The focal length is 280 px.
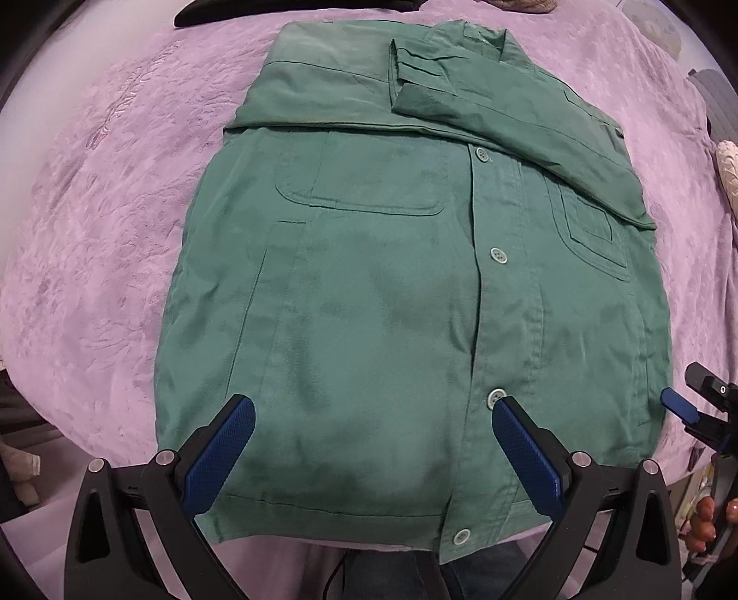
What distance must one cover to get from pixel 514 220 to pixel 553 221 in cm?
5.2

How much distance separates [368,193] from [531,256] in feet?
0.460

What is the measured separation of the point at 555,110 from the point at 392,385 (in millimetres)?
390

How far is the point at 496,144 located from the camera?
225mm

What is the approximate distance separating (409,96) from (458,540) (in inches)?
14.87

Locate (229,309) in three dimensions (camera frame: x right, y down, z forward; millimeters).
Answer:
(-93, -2, 172)

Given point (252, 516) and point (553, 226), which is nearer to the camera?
point (252, 516)

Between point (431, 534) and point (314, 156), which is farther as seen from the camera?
point (314, 156)

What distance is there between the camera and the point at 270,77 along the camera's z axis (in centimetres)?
20.2

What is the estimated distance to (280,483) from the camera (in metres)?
0.150

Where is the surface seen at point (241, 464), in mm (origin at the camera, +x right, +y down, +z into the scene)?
(-83, 98, 150)

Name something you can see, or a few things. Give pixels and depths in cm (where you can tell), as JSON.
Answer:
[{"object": "black garment", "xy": [292, 4]}, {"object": "green jacket", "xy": [392, 300], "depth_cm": 18.1}, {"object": "purple bed", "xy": [101, 221]}]

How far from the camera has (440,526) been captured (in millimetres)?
154

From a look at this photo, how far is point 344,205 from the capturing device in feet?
0.637

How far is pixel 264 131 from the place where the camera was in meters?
0.201

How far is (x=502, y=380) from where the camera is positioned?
176mm

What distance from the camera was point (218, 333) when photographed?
16.7cm

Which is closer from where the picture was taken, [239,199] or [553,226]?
[239,199]
